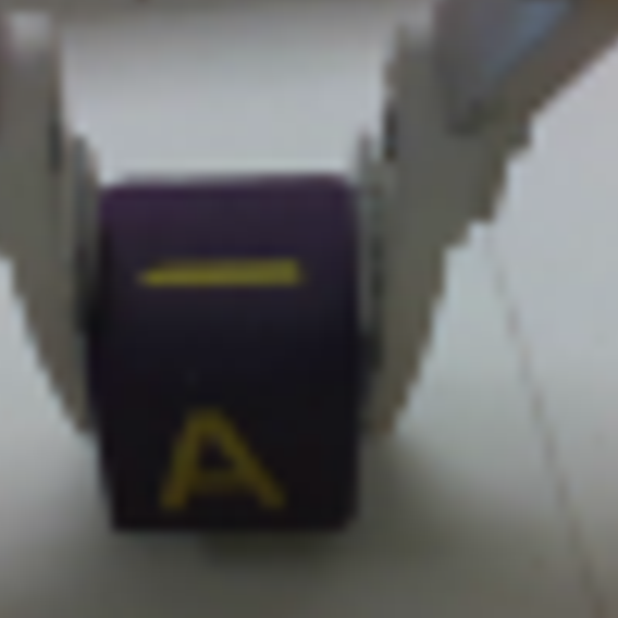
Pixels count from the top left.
What's the depth of point x=488, y=587 in this frame? [inches] No need to be exact.
7 in.

What distance is point x=154, y=426 from the camera at? [inches] No need to be exact.
7 in.

What's the camera's distance to point x=550, y=302? [inches] No need to be exact.
9 in.

Which of point x=401, y=80 and point x=154, y=475 is at the greater distance from the camera?
Point x=154, y=475.

